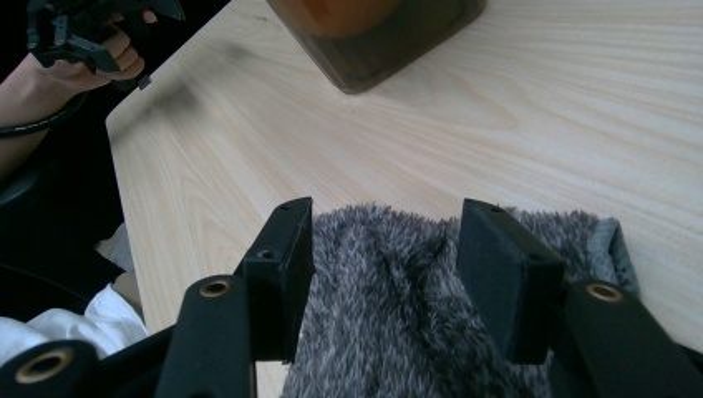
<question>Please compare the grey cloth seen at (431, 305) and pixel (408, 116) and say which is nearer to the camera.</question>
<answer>the grey cloth seen at (431, 305)</answer>
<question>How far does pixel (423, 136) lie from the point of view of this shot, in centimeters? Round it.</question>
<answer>21 centimeters</answer>
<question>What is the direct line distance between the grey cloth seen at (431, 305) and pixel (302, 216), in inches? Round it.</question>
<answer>3 inches</answer>
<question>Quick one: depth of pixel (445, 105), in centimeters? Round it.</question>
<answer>22 centimeters</answer>
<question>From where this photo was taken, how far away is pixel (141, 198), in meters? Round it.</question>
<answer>0.35 meters</answer>
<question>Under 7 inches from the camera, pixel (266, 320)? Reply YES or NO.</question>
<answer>YES</answer>
